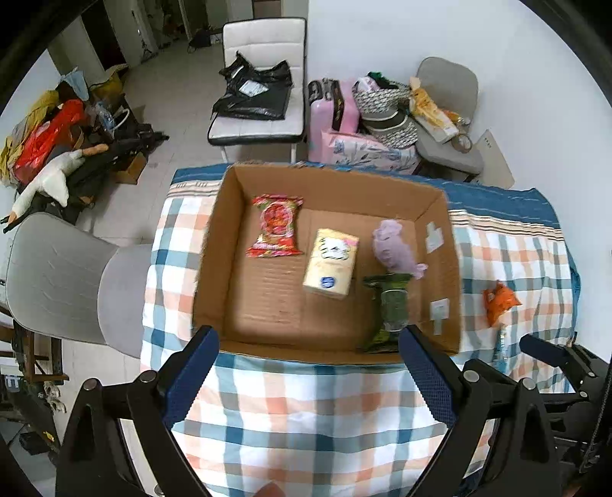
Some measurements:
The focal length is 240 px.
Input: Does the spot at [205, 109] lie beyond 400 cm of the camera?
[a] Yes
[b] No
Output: [b] No
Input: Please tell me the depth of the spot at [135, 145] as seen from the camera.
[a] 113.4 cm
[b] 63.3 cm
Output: [a] 113.4 cm
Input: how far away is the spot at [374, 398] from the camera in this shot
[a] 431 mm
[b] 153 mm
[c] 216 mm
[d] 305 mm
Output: [d] 305 mm
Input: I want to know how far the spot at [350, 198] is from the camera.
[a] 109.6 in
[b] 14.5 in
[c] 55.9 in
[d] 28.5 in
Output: [b] 14.5 in
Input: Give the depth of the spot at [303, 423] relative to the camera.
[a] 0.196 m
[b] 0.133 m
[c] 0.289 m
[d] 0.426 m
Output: [c] 0.289 m
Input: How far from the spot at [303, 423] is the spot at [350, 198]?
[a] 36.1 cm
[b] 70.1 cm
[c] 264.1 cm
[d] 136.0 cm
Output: [a] 36.1 cm
